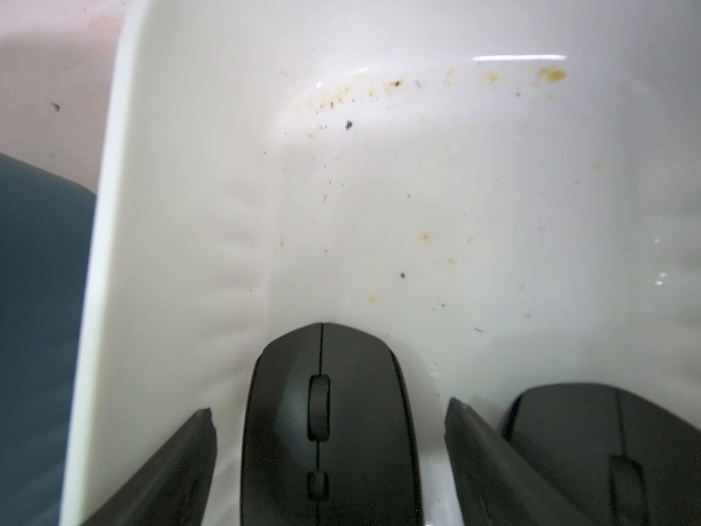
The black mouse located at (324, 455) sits 0.8 centimetres from the gripper's fingertips.
